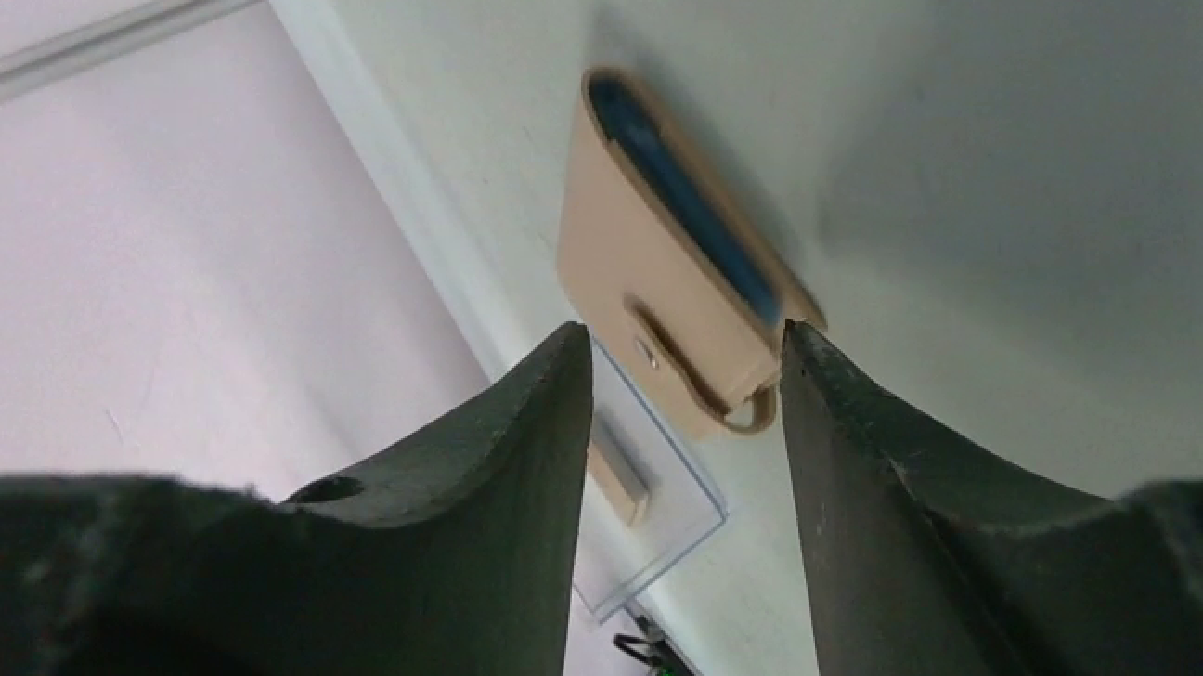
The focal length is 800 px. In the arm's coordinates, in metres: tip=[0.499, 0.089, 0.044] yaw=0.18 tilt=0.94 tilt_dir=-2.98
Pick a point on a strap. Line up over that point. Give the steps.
Strap: pixel (658, 346)
Spot straight below the gripper: (798, 263)
Gap right in the picture: about -0.026 m
Gap up in the picture: about -0.047 m
Picture right, in the arm's axes = (cos(yaw), sin(yaw)) = (cos(0.18), sin(0.18)) = (0.984, 0.179)
Picture up, in the arm's axes = (-sin(yaw), cos(yaw)) = (-0.179, 0.984)
Move = gap right * picture right + gap up * picture up = -0.026 * (0.984, 0.179) + (-0.047) * (-0.179, 0.984) = (-0.017, -0.051) m
Goal = tip + move = (0.499, 0.089) + (-0.017, -0.051) = (0.482, 0.038) m
Length of the move = sqrt((-0.017)^2 + (-0.051)^2) = 0.054 m
Lined up before moving (within 0.02 m)? 0.054 >= 0.02, so no
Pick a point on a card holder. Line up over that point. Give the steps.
Card holder: pixel (685, 292)
Spot straight below the gripper: (798, 263)
Gap right in the picture: about -0.017 m
Gap up in the picture: about -0.017 m
Picture right, in the arm's axes = (cos(yaw), sin(yaw)) = (cos(0.18), sin(0.18)) = (0.984, 0.179)
Picture up, in the arm's axes = (-sin(yaw), cos(yaw)) = (-0.179, 0.984)
Move = gap right * picture right + gap up * picture up = -0.017 * (0.984, 0.179) + (-0.017) * (-0.179, 0.984) = (-0.014, -0.020) m
Goal = tip + move = (0.499, 0.089) + (-0.014, -0.020) = (0.485, 0.069) m
Length of the move = sqrt((-0.014)^2 + (-0.020)^2) = 0.024 m
Lined up before moving (within 0.02 m)? 0.024 >= 0.02, so no
